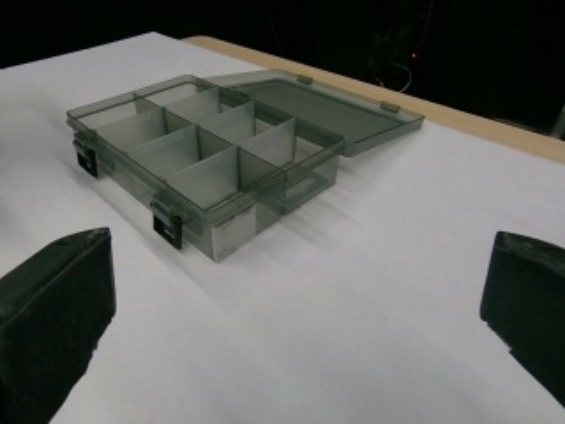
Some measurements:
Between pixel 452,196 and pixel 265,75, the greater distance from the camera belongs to pixel 265,75.
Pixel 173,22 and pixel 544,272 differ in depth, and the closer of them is pixel 544,272.
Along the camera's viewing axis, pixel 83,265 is 76 millimeters out.
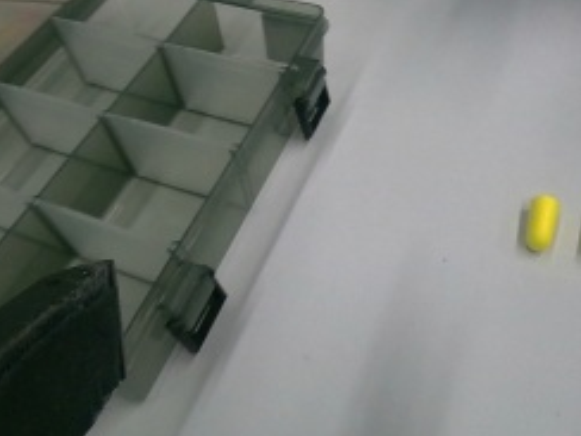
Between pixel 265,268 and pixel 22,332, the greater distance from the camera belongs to pixel 265,268.
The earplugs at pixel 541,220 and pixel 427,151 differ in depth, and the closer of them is the earplugs at pixel 541,220.
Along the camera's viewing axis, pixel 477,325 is 205 millimeters out.
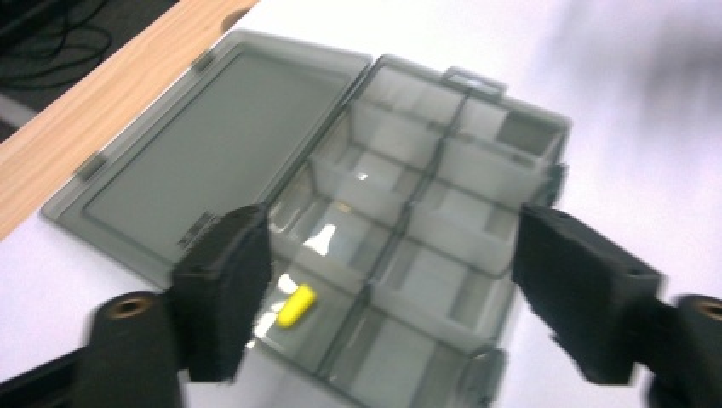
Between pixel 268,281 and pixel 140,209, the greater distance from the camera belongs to pixel 140,209.
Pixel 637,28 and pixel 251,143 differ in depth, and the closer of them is pixel 251,143.
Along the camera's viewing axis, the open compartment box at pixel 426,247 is 227 millimeters out.
